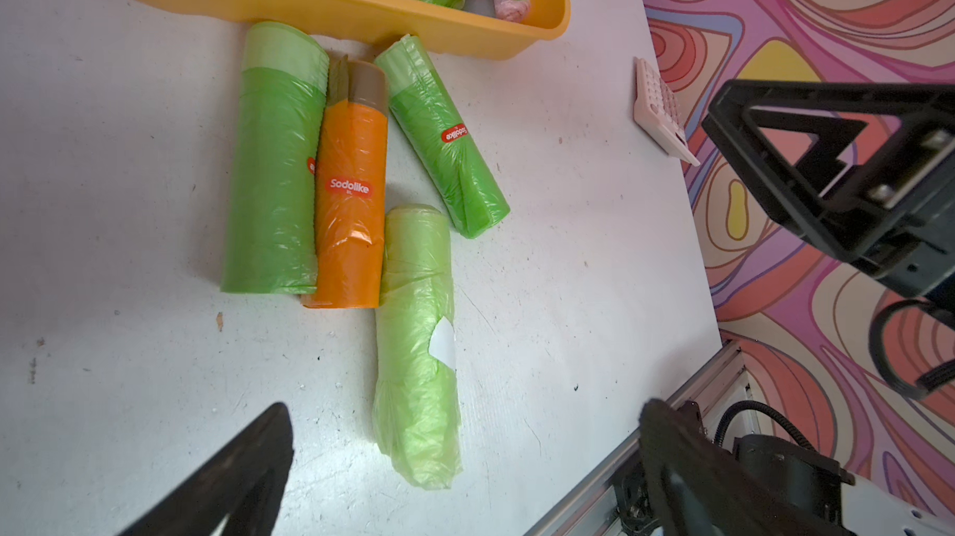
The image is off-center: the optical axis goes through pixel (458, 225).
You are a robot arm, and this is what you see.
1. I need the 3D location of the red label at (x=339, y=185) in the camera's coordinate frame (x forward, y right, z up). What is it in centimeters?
[20.8, -7.2, 2.2]
